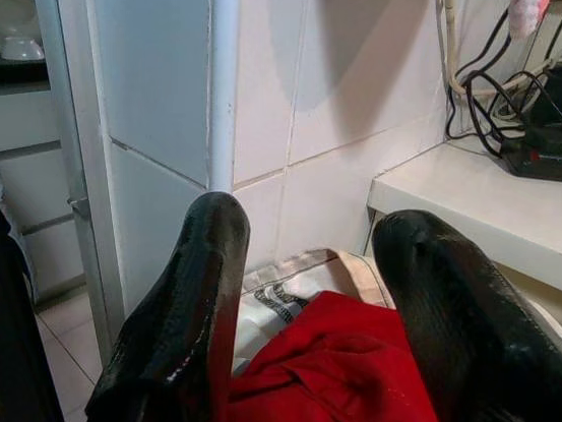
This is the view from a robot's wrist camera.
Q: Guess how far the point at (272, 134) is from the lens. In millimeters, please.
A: Around 298 millimeters.
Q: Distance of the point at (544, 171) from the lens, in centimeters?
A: 52.2 centimeters, roughly.
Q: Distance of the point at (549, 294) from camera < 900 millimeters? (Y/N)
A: Y
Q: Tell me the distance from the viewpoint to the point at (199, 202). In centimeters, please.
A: 9.8 centimeters or so.
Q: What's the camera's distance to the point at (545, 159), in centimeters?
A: Roughly 52.0 centimeters.
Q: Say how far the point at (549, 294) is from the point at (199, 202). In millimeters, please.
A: Looks like 408 millimeters.
